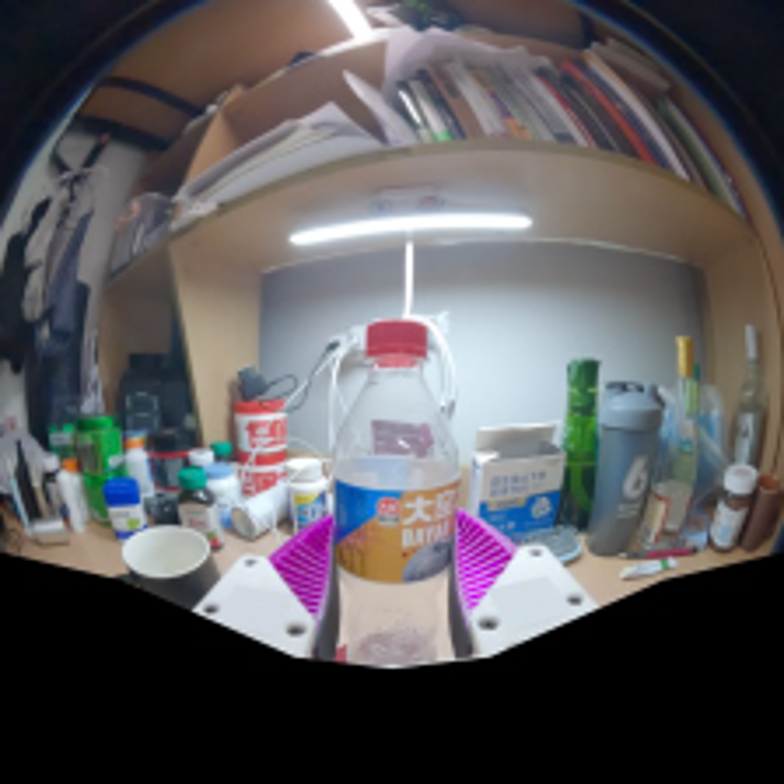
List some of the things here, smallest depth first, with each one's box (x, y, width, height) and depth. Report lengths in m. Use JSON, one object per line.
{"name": "gray shaker bottle", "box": [588, 382, 77, 174], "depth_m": 0.272}
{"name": "white light bar", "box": [290, 214, 242, 31], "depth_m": 0.333}
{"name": "white cardboard box", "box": [469, 424, 95, 115], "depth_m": 0.354}
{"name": "green plastic bottle", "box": [560, 357, 38, 171], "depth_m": 0.380}
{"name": "red and white canister", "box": [238, 448, 49, 49], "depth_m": 0.501}
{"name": "red and white canister", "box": [234, 399, 53, 63], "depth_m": 0.508}

